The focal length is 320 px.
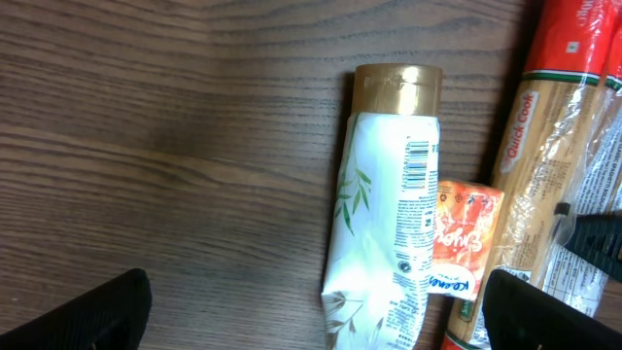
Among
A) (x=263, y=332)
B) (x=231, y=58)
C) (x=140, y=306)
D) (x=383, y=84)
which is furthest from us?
(x=263, y=332)

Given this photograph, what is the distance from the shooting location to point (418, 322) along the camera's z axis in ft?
0.637

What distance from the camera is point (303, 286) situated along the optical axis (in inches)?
8.81

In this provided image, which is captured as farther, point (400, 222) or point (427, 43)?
point (427, 43)

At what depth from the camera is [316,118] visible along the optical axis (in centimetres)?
20.3

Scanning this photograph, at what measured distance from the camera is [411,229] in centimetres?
17.7

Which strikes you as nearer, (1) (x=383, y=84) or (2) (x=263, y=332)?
(1) (x=383, y=84)

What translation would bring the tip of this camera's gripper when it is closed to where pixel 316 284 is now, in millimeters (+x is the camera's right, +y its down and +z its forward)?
(3, 43, 129)

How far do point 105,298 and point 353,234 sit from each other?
14.1 cm

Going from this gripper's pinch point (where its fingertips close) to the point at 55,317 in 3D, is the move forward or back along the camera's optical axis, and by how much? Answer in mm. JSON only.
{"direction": "back", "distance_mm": 35}

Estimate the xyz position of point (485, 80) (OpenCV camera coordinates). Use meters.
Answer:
(0.114, -0.064, 0.208)

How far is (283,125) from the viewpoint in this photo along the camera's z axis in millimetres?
202

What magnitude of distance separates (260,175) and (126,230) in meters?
0.095

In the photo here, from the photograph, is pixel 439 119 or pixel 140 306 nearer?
pixel 140 306

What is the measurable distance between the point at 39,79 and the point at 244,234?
153 mm

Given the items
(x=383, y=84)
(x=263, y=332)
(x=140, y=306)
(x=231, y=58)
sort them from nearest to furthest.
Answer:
(x=140, y=306)
(x=383, y=84)
(x=231, y=58)
(x=263, y=332)

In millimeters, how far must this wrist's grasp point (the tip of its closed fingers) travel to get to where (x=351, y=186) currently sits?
97

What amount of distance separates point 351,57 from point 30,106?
0.195 m

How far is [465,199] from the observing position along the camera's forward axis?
0.192m

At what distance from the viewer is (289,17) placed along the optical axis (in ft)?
0.623

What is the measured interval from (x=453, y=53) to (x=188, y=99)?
17.1 cm

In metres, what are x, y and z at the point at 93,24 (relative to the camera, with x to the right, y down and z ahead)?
(-0.127, -0.088, 0.181)

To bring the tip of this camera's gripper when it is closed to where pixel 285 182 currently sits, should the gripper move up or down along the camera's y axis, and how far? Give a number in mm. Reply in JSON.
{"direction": "up", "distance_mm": 30}

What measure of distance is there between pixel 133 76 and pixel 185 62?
0.104ft

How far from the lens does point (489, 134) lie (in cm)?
21.5

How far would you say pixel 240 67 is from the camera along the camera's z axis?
193 mm

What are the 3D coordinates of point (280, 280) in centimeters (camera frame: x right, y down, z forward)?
(-2.3, 7.3, 22.1)
